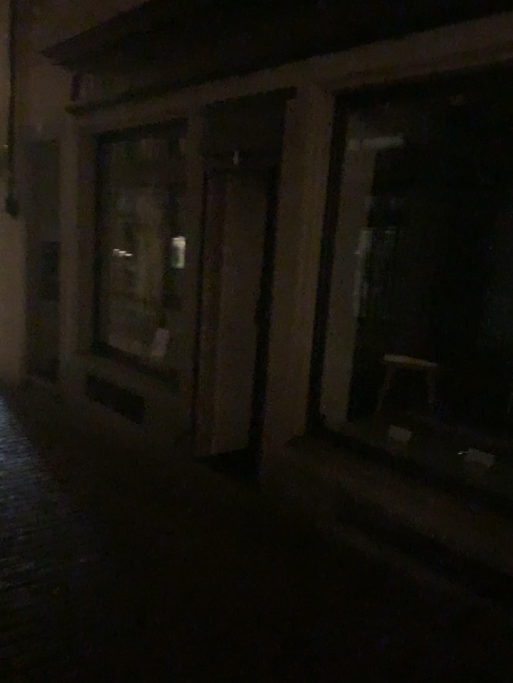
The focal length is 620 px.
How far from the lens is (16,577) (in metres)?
2.96

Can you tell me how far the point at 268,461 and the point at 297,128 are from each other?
2.00 metres

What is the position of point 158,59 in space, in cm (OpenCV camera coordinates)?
(-73, -210, 457)

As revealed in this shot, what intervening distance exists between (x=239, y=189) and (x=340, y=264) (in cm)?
113

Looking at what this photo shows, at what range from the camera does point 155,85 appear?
15.3ft

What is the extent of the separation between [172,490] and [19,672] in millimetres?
1846

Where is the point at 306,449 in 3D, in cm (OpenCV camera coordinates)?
(29, 64, 365)

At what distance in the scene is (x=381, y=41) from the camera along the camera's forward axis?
3043 millimetres

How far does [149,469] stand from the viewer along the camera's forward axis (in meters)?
4.46

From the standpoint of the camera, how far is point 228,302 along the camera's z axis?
4604mm

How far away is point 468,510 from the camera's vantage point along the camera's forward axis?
289 centimetres

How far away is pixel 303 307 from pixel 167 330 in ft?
4.83

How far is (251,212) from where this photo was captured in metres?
4.56

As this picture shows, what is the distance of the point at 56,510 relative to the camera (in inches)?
146

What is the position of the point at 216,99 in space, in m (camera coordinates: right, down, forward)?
(-0.26, -1.55, 3.94)

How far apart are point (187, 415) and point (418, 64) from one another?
2826 millimetres

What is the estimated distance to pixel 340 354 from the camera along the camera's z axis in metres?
3.95

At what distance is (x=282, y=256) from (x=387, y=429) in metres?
1.28
